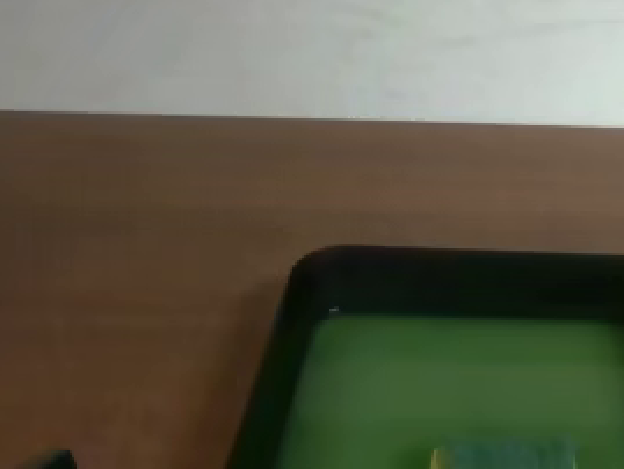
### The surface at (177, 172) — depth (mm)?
About 559 millimetres

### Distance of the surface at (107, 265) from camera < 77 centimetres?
Yes

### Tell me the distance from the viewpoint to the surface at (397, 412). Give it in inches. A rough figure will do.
About 13 inches

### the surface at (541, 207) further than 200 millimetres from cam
Yes

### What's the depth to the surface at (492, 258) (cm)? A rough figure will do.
About 37 centimetres

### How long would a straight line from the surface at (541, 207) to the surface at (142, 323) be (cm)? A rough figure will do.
About 26 centimetres

